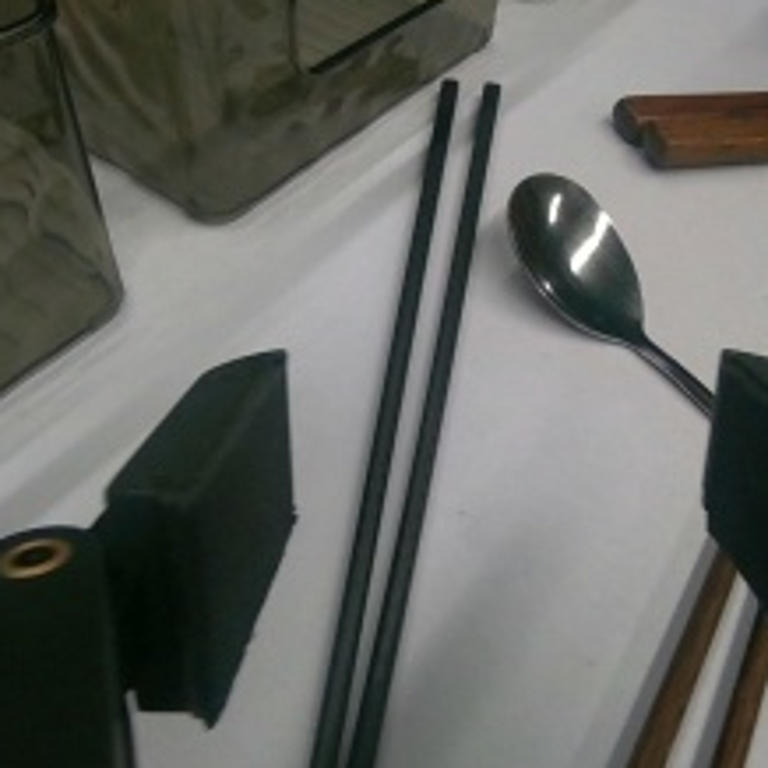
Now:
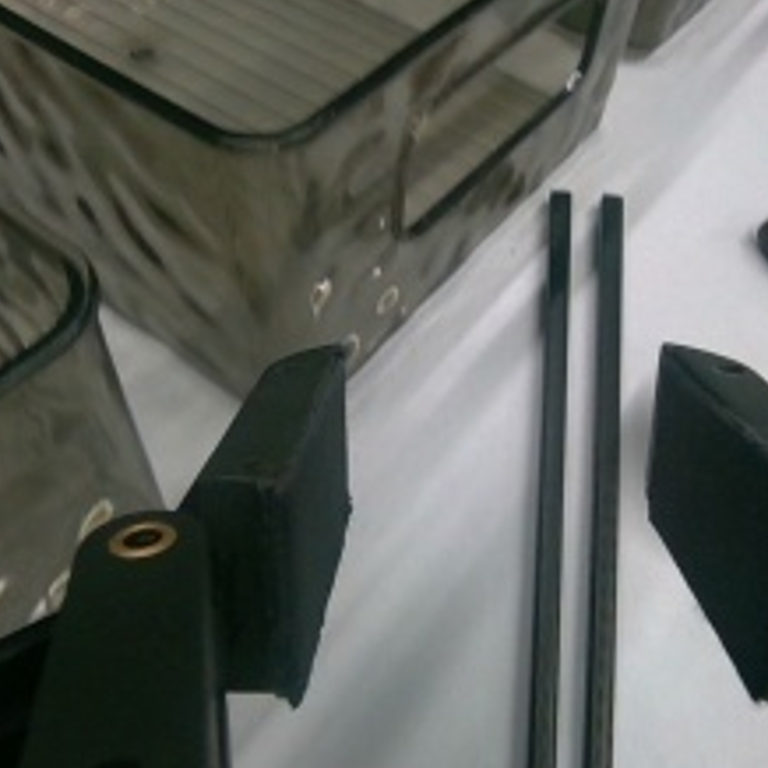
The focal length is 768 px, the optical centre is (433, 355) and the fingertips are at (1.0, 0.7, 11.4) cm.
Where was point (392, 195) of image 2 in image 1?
[287, 36]
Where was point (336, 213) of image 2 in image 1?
[239, 29]
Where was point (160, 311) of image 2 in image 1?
[118, 136]
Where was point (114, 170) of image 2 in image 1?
[76, 3]
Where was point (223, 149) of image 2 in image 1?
out of view
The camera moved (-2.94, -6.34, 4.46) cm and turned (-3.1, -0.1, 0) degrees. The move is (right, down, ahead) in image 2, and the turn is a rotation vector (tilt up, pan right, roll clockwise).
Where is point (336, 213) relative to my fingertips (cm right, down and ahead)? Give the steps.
Same point in image 1: (239, 29)
Lens distortion: small
Without the rotation = (239, 29) rotated by (3.1, 0.1, 0) degrees = (236, -21)
Disparity in y = -21 - 213 = -234 px
Pixels from centre = -21 - 355 = -376 px
Depth = (focal length × move down - pixels from centre × move ahead) / disparity = (768 × (-6.34) - (-376) × 4.46) / (-234) = (-4869.12 - (-1676.96)) / (-234) = -3192.16 / (-234) = 13.6 cm
Right of the camera = (x - centre x) × depth / focal length = (336 - 433) × 13.6 / 768 = -1.7 cm
Down from the camera = (y - centre y) × depth / focal length = (213 - 355) × 13.6 / 768 = -2.5 cm
From the fingertips = (right, down, depth) - fingertips = (-1.7, -2.5, 13.6) - (1.0, 0.7, 11.4) = (-2.7, -3.2, 2.2) cm
Would closing now pinch that exact spot? no
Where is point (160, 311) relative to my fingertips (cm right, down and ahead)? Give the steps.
Same point in image 1: (118, 136)
Lens distortion: small
Without the rotation = (118, 136) rotated by (3.1, 0.1, 0) degrees = (114, 90)
Disparity in y = 90 - 311 = -221 px
Pixels from centre = 90 - 355 = -265 px
Depth = (focal length × move down - pixels from centre × move ahead) / disparity = (768 × (-6.34) - (-265) × 4.46) / (-221) = (-4869.12 - (-1181.9)) / (-221) = -3687.22 / (-221) = 16.7 cm
Right of the camera = (x - centre x) × depth / focal length = (160 - 433) × 16.7 / 768 = -5.9 cm
Down from the camera = (y - centre y) × depth / focal length = (311 - 355) × 16.7 / 768 = -1.0 cm
From the fingertips = (right, down, depth) - fingertips = (-5.9, -1.0, 16.7) - (1.0, 0.7, 11.4) = (-6.9, -1.7, 5.3) cm
Would closing now pinch that exact spot? no
